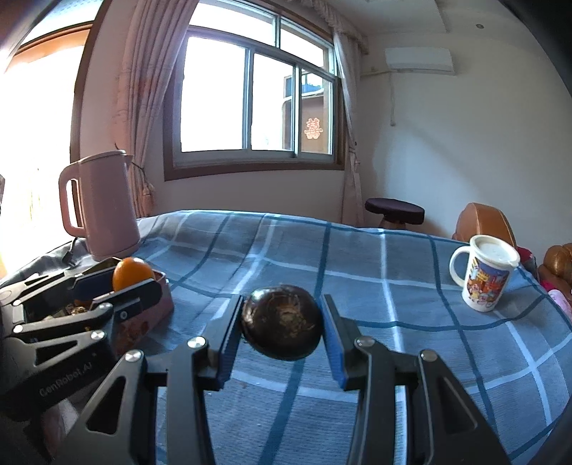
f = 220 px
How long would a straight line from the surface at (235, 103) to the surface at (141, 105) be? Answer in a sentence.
The actual distance between the surface at (235, 103) and the surface at (141, 105) is close to 75.5 centimeters.

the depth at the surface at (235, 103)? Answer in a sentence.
Along the camera's viewing axis, the surface at (235, 103) is 131.0 centimeters out.

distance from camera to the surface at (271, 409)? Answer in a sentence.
From the lens, the surface at (271, 409) is about 14.1 centimeters away.

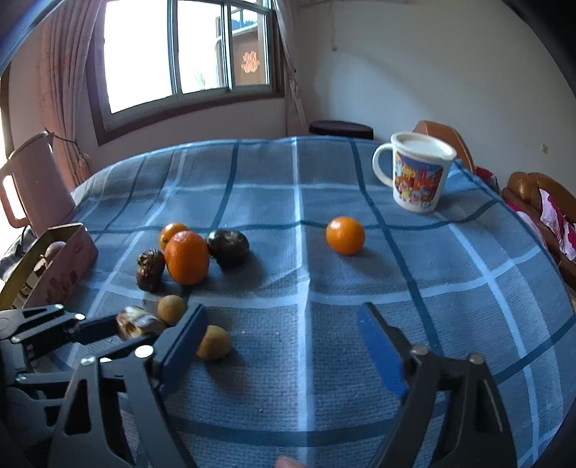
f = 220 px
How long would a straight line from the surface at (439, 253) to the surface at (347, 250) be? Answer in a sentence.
The actual distance between the surface at (439, 253) and the surface at (347, 250) is close to 11.6 centimeters.

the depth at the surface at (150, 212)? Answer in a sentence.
Along the camera's viewing axis, the surface at (150, 212) is 29.3 centimeters out.

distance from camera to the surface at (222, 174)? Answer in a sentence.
From the lens, the surface at (222, 174) is about 34.5 centimeters away.

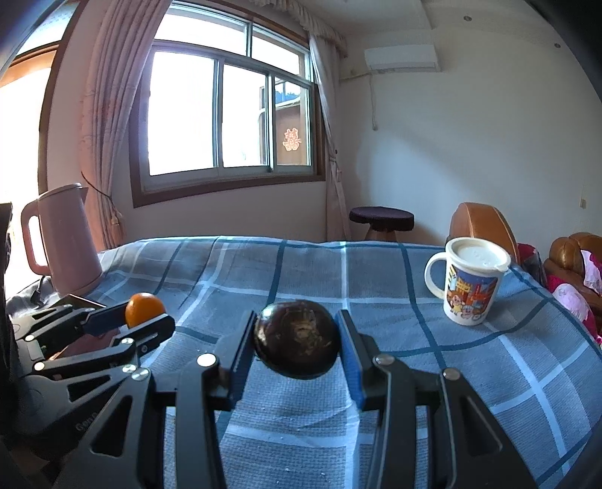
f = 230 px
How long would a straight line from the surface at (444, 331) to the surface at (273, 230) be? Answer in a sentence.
The actual distance between the surface at (444, 331) and the surface at (273, 230) is close to 173.2 centimeters.

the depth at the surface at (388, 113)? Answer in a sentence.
Along the camera's viewing axis, the surface at (388, 113) is 194.4 centimeters out.

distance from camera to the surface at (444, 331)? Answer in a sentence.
From the lens, the surface at (444, 331) is about 23.8 centimeters away.

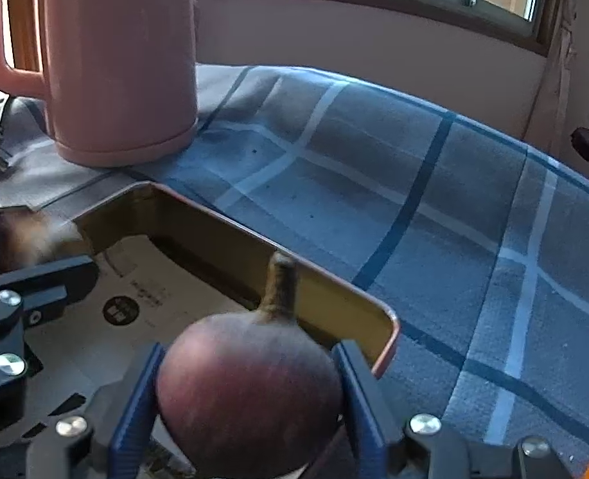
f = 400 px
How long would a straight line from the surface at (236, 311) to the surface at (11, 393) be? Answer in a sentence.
The actual distance between the surface at (236, 311) and the surface at (11, 393) is close to 13.2 centimeters.

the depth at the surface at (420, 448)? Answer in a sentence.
Along the camera's viewing axis, the surface at (420, 448) is 6.8 centimeters out.

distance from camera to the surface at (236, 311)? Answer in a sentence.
From the lens, the surface at (236, 311) is about 19.5 centimeters away.

